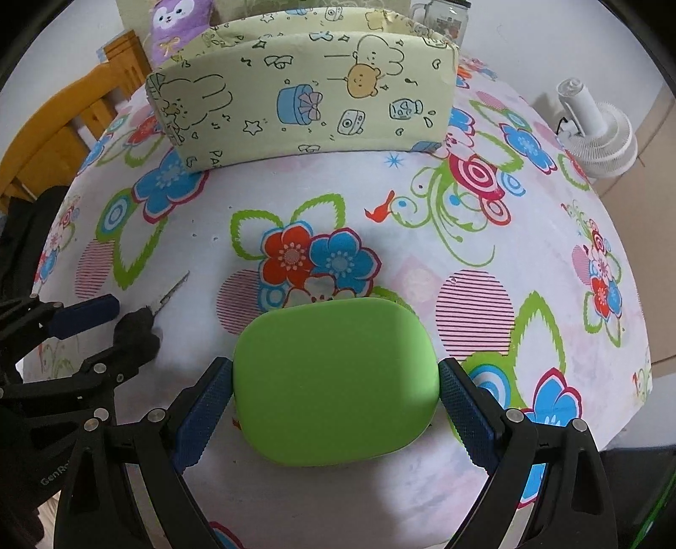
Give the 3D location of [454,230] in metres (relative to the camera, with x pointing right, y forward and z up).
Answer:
(0.078, 0.161, 0.030)

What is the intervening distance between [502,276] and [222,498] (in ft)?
0.717

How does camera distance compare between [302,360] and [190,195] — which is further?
[190,195]

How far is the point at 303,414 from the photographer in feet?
0.307

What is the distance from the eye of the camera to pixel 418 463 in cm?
10.5

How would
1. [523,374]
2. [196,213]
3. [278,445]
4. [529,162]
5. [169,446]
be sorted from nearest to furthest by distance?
[169,446], [278,445], [523,374], [196,213], [529,162]

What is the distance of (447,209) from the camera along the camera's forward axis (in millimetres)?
169

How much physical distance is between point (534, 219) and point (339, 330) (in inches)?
7.51

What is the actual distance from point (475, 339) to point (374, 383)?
73mm

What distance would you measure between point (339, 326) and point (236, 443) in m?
0.084

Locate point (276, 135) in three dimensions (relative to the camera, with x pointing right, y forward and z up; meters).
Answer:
(-0.043, 0.159, 0.098)

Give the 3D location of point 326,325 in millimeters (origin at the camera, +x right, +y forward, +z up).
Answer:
(-5, 109, -22)

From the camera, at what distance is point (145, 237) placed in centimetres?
15.7

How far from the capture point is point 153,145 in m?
0.205

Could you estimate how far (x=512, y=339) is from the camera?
132 mm

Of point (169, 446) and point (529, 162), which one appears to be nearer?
point (169, 446)

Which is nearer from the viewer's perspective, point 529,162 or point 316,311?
point 316,311

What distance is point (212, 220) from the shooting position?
0.528 feet

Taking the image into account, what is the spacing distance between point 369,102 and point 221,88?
3.70 inches

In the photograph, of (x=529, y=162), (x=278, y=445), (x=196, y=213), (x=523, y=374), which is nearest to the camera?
(x=278, y=445)

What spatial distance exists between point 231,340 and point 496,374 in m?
0.153

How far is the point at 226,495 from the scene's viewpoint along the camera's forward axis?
0.093 meters

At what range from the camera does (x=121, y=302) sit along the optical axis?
0.136 m
